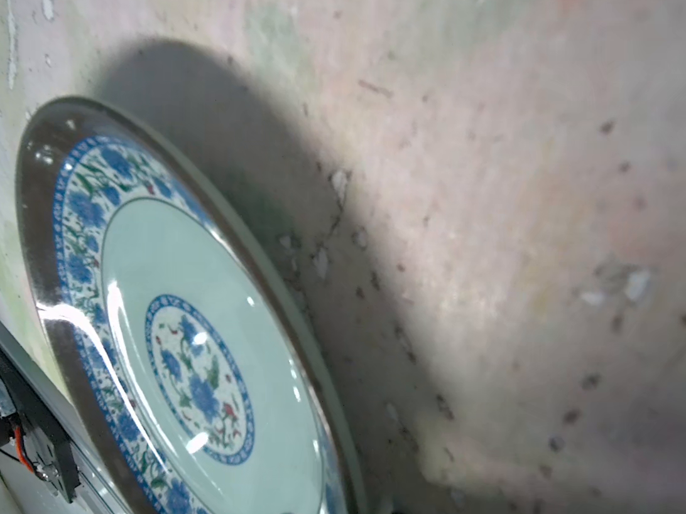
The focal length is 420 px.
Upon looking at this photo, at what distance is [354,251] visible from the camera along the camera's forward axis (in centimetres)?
7.9

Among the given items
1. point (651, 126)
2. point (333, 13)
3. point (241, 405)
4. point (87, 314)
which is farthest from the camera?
point (87, 314)

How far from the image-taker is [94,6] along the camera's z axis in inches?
4.42

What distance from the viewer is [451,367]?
0.072 metres

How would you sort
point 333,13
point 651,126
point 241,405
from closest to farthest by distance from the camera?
point 651,126
point 333,13
point 241,405

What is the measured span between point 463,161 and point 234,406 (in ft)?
0.288

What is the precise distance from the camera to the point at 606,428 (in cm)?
5.9

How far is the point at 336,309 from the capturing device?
8.6 cm

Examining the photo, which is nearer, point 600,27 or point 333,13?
point 600,27

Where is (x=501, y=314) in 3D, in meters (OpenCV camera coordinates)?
(0.024, 0.008, 0.064)

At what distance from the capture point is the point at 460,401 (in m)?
0.073

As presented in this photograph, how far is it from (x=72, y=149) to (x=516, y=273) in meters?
0.106

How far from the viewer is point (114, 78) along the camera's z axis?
118 mm

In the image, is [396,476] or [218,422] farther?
[218,422]

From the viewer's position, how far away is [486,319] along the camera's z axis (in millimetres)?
66

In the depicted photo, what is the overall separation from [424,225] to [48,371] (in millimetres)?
277

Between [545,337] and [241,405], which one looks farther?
[241,405]

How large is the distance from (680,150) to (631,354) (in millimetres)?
24

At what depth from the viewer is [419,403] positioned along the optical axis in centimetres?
7.8

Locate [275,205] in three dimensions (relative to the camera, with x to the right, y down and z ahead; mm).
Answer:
(-14, -10, 89)

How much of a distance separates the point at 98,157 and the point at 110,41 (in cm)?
3.0

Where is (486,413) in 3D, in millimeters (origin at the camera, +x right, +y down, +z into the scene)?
(24, 25, 70)

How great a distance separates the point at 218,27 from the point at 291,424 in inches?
3.20
